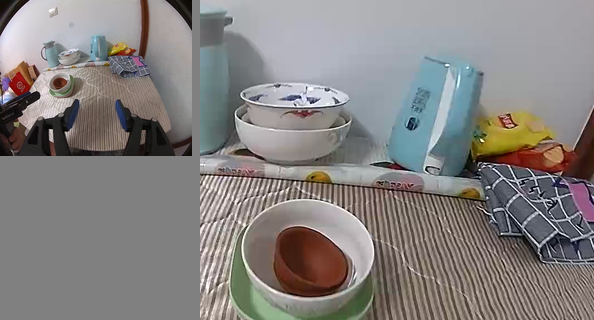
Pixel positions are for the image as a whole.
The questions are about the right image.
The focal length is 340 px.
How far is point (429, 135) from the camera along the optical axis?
55.6cm

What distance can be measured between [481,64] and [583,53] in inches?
9.96

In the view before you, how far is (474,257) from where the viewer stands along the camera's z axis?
44.1 cm

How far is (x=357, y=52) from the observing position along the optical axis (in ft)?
2.049

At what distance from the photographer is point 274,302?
0.251 meters

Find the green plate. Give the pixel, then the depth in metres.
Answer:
[250, 300], 0.274 metres

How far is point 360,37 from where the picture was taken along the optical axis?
613 mm

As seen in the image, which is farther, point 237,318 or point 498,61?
point 498,61

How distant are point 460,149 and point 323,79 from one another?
0.287 meters

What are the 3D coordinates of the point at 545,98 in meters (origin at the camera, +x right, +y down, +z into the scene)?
(0.328, -0.155, 0.730)

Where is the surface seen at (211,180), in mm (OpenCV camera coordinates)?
(-278, 14, 466)

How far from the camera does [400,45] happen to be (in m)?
0.631

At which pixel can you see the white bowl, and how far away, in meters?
(340, 224), 0.335 meters

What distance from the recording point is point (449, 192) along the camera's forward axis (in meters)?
0.552

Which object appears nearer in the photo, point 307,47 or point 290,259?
point 290,259

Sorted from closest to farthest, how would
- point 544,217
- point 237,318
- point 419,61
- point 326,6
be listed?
point 237,318, point 544,217, point 326,6, point 419,61

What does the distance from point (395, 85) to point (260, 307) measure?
19.51 inches

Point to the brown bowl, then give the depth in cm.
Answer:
(311, 260), 30.8 cm

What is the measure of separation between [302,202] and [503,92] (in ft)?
1.725

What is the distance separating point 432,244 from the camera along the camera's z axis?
44.7 cm
